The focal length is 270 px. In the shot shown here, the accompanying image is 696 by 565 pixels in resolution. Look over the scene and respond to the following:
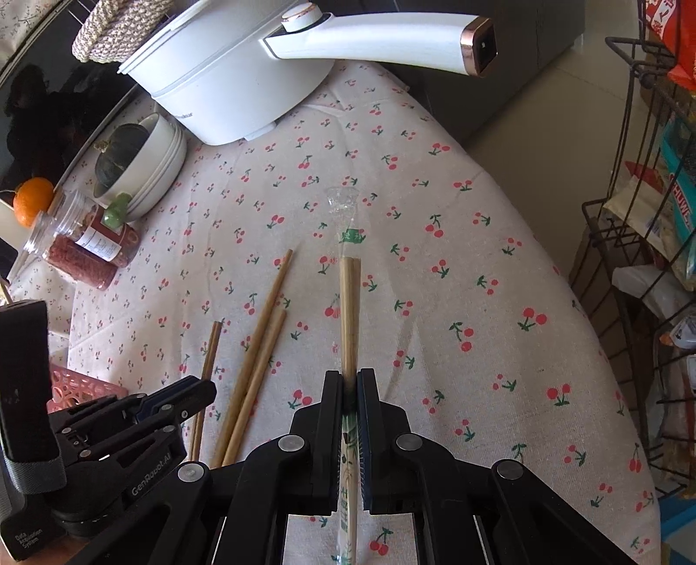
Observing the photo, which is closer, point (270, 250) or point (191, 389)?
point (191, 389)

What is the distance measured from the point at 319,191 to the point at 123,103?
0.493 metres

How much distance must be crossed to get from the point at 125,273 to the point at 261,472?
0.417 meters

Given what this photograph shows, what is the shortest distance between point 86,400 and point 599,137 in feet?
3.257

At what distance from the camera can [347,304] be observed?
133mm

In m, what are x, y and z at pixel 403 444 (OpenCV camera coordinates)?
(0.013, 0.038, 0.074)

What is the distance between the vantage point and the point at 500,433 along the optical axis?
0.145 m

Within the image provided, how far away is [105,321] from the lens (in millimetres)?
341

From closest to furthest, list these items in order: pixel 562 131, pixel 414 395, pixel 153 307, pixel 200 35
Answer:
pixel 414 395 → pixel 200 35 → pixel 153 307 → pixel 562 131

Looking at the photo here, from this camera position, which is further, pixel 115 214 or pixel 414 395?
pixel 115 214

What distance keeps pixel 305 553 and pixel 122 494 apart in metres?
0.126

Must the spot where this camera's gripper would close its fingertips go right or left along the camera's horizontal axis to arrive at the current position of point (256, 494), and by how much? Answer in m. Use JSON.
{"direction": "left", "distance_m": 0.021}

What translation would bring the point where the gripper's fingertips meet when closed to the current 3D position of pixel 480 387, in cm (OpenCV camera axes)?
(7.0, 1.5, 3.1)

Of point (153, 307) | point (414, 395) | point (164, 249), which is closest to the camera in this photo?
point (414, 395)

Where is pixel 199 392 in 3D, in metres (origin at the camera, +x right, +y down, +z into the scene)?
(-0.102, 0.068, 0.195)

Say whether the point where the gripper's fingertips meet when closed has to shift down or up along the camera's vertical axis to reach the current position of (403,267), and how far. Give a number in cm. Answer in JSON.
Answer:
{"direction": "up", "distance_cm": 5.3}

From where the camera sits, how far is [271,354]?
22.5 centimetres

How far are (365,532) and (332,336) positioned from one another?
0.129 meters

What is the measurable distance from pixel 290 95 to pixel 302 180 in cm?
11.9

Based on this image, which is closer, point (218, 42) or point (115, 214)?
point (218, 42)

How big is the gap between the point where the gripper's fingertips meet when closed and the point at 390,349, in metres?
0.067

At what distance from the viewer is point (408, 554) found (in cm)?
13.3

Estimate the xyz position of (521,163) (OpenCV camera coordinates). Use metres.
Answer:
(0.350, -0.263, 0.551)

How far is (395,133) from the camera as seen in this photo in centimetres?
26.1

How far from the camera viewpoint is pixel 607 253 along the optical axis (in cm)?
24.0

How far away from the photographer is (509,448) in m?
0.139

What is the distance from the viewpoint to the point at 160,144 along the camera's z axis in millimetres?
337
